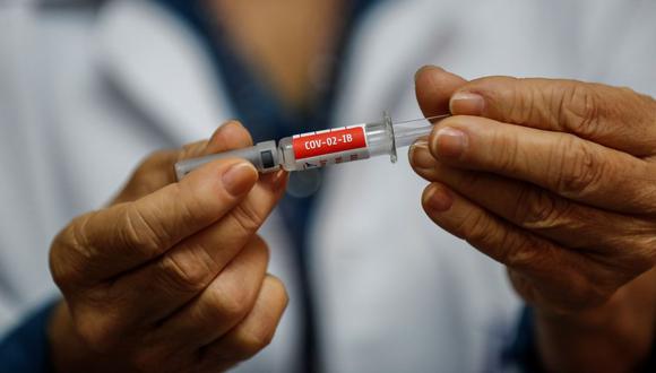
Q: Quick check: width of the syringe barrel at x=336, y=146 in centimetres?
A: 1.4 centimetres
Q: How far is the syringe barrel at x=336, y=146 located from the syringe at x=325, y=147 in centimetres?
A: 0.5 centimetres
Q: How wide is the syringe at x=325, y=147, so I know how far to open the claw in centimetres?
A: 1.3 centimetres
Q: Which object is physically larger, the syringe barrel at x=336, y=146 or the syringe at x=325, y=147?
A: the syringe
Q: How far away does the syringe at x=325, y=147 sit from the point where this was shot in centimetres?
A: 35.8 centimetres
